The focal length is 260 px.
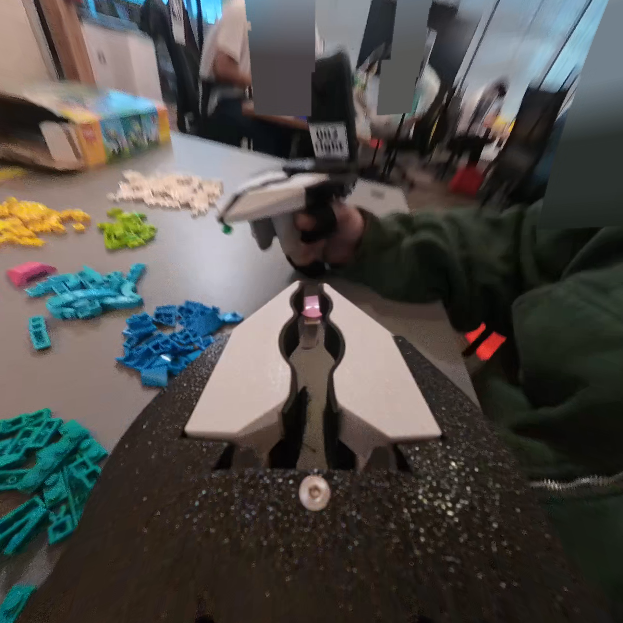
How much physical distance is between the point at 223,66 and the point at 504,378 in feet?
6.38

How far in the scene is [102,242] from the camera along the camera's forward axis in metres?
0.28

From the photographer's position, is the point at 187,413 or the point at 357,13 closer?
the point at 187,413

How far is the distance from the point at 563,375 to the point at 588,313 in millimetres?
48

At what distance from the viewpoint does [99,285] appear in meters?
0.23

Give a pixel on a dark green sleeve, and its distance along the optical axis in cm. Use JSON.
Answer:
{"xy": [438, 256], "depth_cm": 30.0}

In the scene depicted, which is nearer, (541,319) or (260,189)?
(260,189)

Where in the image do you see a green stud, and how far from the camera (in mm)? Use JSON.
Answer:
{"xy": [227, 230], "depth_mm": 179}

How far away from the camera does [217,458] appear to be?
0.06 metres

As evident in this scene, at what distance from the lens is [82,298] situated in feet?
0.68

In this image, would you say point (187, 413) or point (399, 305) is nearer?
point (187, 413)

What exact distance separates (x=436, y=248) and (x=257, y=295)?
8.21 inches

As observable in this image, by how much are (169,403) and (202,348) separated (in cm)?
13.8

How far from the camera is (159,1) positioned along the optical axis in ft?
4.22

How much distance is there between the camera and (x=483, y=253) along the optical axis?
302 mm

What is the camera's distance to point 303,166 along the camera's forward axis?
9.83 inches

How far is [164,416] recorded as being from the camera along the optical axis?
0.220ft

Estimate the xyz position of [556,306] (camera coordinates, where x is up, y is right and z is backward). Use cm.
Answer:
(0.4, 19.6, -20.9)

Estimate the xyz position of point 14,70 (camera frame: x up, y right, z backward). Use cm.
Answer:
(279.0, -344.1, -302.7)
